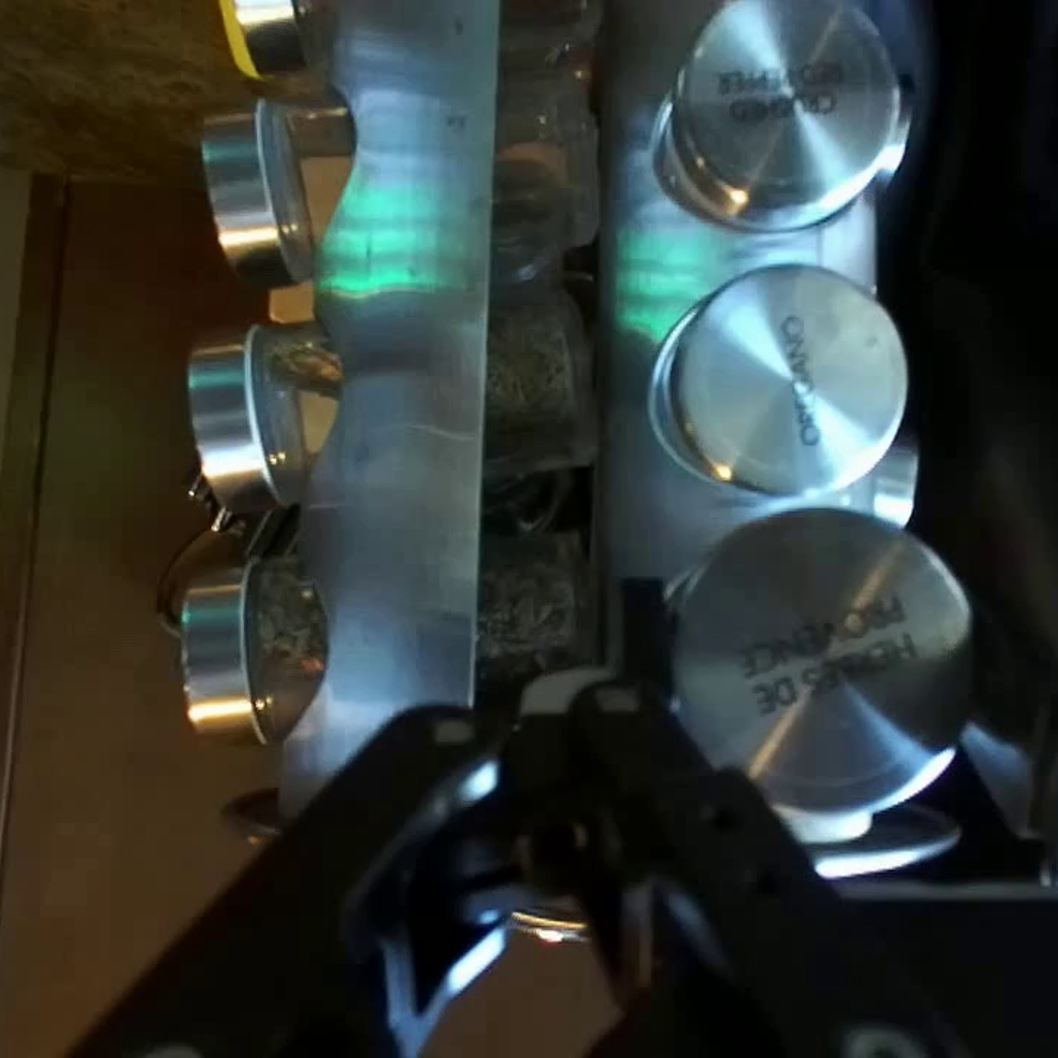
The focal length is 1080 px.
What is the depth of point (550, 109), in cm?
25.9
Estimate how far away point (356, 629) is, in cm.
23.1
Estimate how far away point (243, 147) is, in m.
0.254
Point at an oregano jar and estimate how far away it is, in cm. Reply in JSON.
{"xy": [791, 379], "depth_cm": 20.6}
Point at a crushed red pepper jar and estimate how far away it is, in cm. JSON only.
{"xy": [791, 94], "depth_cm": 22.0}
